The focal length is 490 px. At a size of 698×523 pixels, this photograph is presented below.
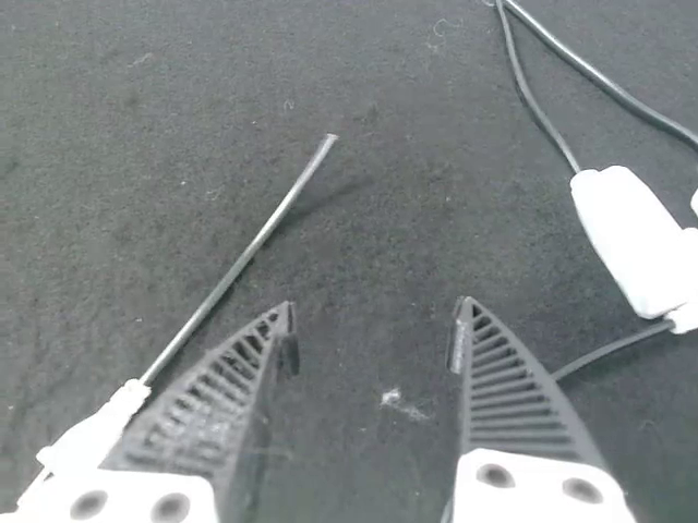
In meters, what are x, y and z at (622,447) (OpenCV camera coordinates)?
(0.089, 0.061, 0.157)

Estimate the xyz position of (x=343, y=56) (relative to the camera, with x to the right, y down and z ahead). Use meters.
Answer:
(0.000, -0.104, 0.261)

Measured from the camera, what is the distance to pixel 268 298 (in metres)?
0.201

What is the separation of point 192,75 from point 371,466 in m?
0.220

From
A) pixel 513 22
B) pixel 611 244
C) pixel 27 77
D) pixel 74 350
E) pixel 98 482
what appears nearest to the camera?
pixel 98 482

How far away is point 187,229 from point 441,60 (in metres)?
0.149

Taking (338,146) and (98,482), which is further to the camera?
(338,146)

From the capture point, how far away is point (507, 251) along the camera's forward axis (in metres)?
0.195

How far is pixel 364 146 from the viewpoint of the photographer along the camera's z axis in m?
0.230

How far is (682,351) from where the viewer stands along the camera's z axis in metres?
0.168

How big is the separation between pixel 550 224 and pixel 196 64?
0.204 metres

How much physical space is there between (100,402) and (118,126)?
0.475ft

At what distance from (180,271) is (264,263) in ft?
0.122

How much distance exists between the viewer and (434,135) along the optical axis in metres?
0.227

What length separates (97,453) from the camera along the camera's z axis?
178 mm

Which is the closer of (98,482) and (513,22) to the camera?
(98,482)

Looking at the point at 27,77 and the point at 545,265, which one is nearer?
the point at 545,265

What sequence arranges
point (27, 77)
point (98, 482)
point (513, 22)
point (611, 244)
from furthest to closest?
point (27, 77)
point (513, 22)
point (611, 244)
point (98, 482)

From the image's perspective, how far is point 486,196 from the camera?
20.8 centimetres

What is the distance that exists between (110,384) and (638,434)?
0.188 meters

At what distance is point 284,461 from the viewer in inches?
6.69

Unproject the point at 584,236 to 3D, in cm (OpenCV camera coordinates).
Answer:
(9.4, -0.7, 19.4)

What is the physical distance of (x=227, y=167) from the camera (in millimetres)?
237
